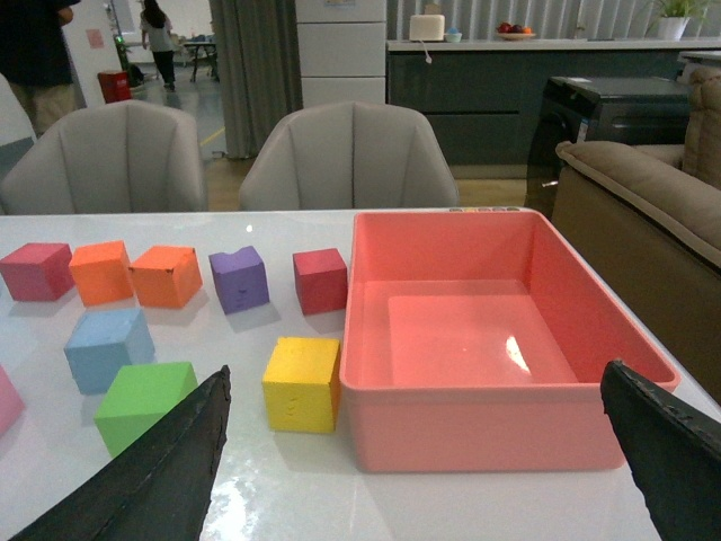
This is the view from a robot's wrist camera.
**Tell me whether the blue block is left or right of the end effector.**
From the hand's current position, the blue block is to the left.

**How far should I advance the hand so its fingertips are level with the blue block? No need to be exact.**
To be level with the blue block, the gripper must still advance 26 cm.

